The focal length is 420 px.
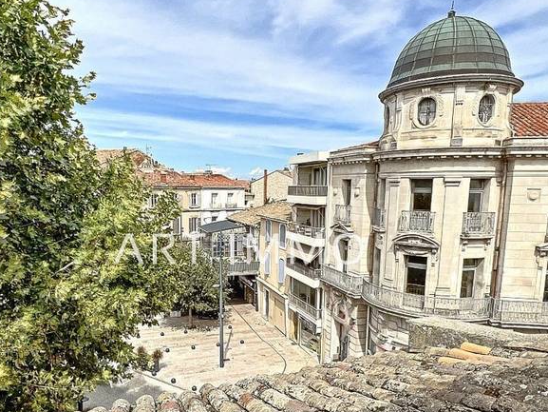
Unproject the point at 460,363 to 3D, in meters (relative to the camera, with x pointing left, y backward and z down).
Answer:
(-2.31, -5.34, 2.01)

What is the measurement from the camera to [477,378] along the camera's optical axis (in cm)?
442

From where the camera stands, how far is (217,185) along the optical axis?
1539 inches

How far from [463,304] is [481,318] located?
0.83 meters

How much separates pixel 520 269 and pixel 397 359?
11.3 metres

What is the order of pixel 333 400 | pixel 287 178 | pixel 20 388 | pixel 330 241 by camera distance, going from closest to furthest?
pixel 333 400 → pixel 20 388 → pixel 330 241 → pixel 287 178

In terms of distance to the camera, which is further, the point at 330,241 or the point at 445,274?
the point at 330,241

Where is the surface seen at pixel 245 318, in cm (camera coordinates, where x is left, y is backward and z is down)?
(195, -2682, 740)

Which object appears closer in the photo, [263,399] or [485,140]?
[263,399]

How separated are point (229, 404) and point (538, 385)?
294 cm

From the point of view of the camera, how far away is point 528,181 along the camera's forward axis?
1524cm

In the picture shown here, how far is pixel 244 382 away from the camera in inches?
219

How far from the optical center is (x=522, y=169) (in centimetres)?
1519

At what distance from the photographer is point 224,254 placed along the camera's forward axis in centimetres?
2858

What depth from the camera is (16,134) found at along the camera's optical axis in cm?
553

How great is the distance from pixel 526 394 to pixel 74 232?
6026mm

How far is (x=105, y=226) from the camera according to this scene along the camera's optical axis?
6.15 m

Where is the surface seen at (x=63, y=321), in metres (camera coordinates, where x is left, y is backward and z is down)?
(3.12, -5.83, 1.71)

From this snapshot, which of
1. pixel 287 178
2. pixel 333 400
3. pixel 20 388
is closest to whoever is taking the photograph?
pixel 333 400

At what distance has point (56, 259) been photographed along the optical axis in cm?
591

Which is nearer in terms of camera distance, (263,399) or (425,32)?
(263,399)

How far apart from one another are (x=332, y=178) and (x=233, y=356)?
9473mm

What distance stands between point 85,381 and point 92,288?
188cm
